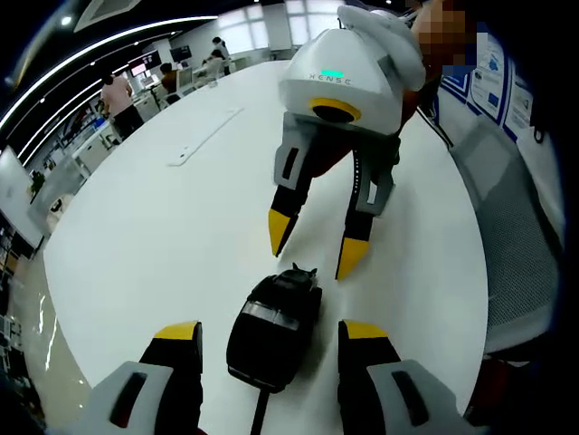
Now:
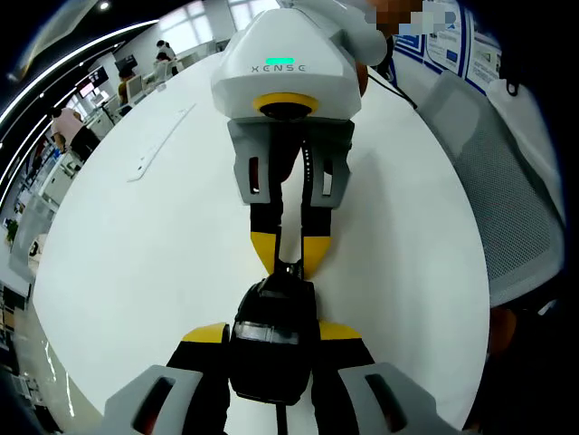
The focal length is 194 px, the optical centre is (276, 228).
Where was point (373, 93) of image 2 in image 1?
[415, 126]
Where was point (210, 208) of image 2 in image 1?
[244, 209]
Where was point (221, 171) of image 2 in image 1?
[260, 177]
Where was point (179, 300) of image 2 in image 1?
[195, 286]
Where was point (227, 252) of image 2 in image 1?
[252, 252]
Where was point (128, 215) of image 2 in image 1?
[162, 197]
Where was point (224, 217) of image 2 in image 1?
[256, 219]
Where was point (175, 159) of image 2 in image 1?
[217, 155]
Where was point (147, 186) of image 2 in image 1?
[185, 174]
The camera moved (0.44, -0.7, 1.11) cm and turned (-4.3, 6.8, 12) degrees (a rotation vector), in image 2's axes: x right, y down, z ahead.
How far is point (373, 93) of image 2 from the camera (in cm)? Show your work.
Match in image 1: (415, 126)
Lens distortion: too large to triangulate
Depth ~ 34.4 cm
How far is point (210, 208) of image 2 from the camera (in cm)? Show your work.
Match in image 1: (244, 209)
Lens distortion: small
Corrected for the turn = (244, 209) rotated by (4.3, -6.8, -12) degrees = (215, 203)
Parallax in x = 215 - 210 = 5 px, too small to triangulate
Depth ~ 22.9 cm
